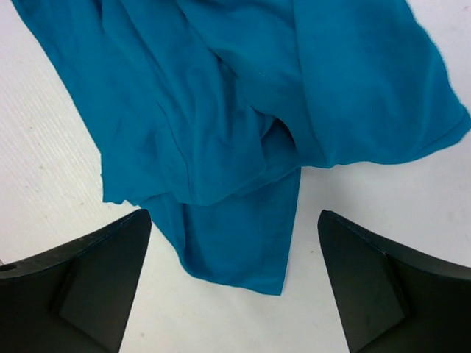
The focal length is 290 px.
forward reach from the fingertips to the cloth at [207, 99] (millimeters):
70
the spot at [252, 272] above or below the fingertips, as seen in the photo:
below
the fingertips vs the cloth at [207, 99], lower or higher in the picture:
lower
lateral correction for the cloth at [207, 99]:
left
